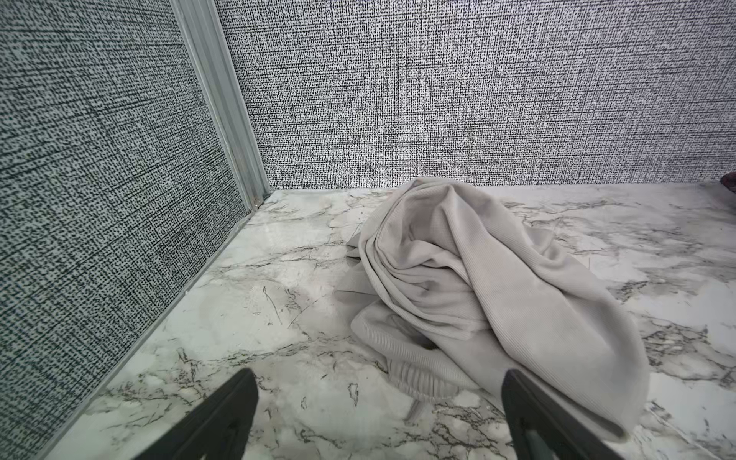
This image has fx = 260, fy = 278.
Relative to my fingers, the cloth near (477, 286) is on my right.
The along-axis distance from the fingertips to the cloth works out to 6.7 centimeters.
